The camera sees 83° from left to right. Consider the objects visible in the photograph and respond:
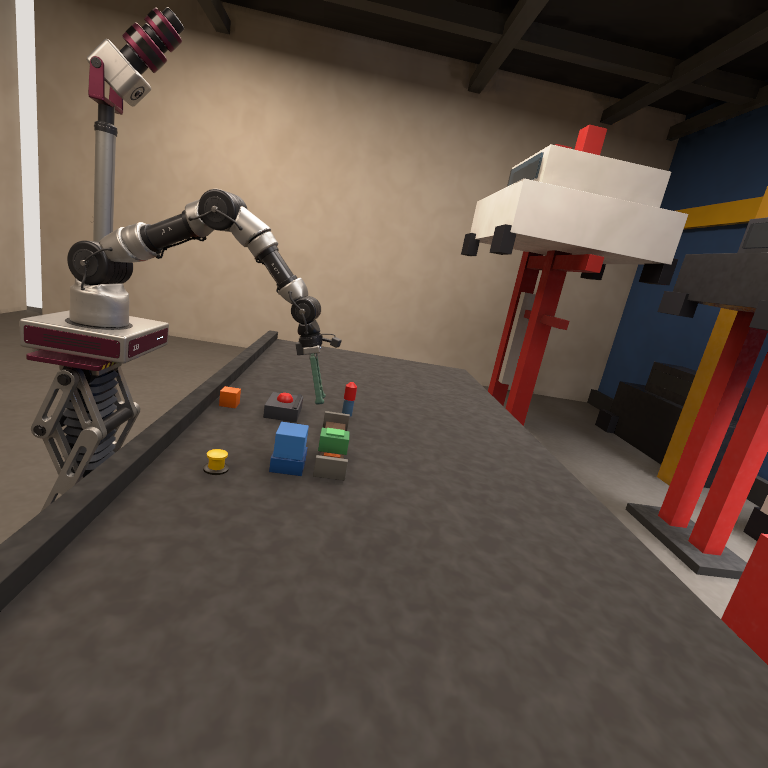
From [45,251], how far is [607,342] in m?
7.904

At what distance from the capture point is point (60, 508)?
811 mm

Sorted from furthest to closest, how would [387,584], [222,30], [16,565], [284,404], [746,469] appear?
[222,30] → [746,469] → [284,404] → [387,584] → [16,565]

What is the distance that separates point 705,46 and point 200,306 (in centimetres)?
634.4

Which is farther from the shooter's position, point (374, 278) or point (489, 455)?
point (374, 278)

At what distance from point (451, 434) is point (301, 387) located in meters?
0.718

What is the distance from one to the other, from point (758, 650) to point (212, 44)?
23.420 feet

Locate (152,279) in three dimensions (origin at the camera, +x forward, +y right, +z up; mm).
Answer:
(5805, -3123, 1410)

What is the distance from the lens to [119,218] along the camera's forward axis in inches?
219.54

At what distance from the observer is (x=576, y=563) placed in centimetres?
102.7

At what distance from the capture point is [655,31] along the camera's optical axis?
4128 mm

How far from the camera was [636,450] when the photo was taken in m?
4.792

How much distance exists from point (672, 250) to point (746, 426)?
1.445 meters

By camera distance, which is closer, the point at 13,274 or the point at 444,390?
the point at 444,390

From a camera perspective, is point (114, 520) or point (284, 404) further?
point (284, 404)

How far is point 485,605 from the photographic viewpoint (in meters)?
0.837

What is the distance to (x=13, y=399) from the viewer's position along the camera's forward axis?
3240 millimetres

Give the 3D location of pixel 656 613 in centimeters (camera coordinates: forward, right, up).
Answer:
(90.5, 57.3, -48.3)

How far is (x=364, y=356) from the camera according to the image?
2878 millimetres

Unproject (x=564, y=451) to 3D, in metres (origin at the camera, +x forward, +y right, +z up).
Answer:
(4.333, 1.818, -0.680)

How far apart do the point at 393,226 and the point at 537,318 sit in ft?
8.981

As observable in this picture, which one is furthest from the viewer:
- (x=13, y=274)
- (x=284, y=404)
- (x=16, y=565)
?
(x=13, y=274)

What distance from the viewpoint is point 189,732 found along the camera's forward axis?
20.99 inches
